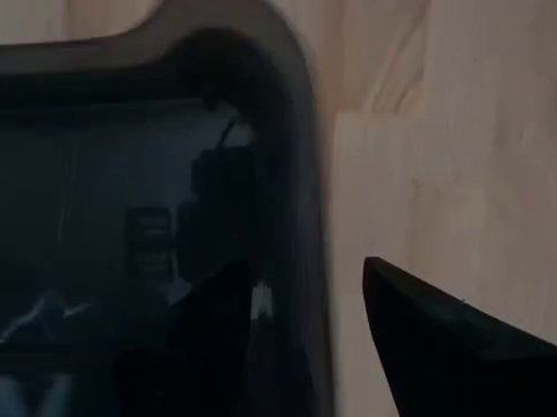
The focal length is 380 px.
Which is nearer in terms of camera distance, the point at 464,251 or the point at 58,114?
the point at 58,114

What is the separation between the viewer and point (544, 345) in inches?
2.54

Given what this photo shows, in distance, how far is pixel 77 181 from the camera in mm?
191

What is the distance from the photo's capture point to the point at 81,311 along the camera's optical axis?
196mm

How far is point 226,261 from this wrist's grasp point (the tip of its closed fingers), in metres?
0.099

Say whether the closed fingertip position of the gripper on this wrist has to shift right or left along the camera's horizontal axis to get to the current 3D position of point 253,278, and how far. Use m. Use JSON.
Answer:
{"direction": "left", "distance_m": 0.024}

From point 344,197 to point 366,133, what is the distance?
1.44 inches

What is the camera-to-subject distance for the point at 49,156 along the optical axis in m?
0.189

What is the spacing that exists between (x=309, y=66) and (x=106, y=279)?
0.508 ft

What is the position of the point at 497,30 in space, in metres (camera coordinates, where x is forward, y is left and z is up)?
(0.207, -0.121, 0.099)

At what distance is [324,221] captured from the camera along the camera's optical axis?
0.674 feet

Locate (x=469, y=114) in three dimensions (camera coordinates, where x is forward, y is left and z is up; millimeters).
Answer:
(209, -107, 53)

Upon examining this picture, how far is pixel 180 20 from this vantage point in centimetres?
18.8

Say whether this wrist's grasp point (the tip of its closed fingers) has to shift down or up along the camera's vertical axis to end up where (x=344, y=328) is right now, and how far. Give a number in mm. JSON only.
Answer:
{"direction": "down", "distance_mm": 48}

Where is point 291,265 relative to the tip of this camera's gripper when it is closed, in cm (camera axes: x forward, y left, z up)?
(9.4, 0.3, -1.1)

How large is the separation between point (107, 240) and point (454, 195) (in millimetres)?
191

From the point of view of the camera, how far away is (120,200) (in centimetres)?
19.4

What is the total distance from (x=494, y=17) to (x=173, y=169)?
0.637 feet

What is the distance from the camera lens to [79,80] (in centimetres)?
18.5

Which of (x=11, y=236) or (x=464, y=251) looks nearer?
(x=11, y=236)

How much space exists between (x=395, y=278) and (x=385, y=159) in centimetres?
12.8

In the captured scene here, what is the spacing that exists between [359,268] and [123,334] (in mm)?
132

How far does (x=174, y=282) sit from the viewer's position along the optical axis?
19.9 centimetres

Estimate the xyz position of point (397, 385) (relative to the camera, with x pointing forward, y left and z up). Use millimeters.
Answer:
(84, -27, -40)
